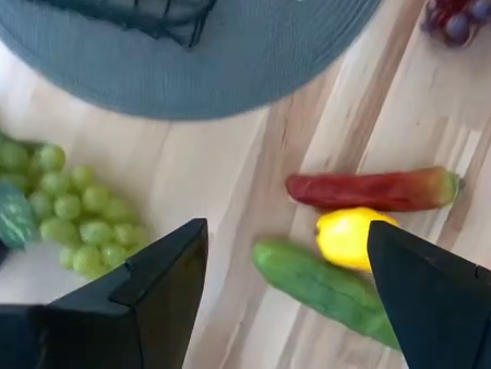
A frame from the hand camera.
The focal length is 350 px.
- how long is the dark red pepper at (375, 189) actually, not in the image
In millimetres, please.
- Roughly 129 millimetres.
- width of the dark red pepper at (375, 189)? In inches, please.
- Roughly 1 inch.
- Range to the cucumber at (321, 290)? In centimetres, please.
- Roughly 26 centimetres.
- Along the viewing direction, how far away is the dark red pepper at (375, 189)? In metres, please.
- Roughly 0.26 metres.
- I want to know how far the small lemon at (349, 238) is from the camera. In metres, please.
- Roughly 0.25 metres.
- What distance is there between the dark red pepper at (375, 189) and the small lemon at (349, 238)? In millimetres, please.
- Roughly 43 millimetres.
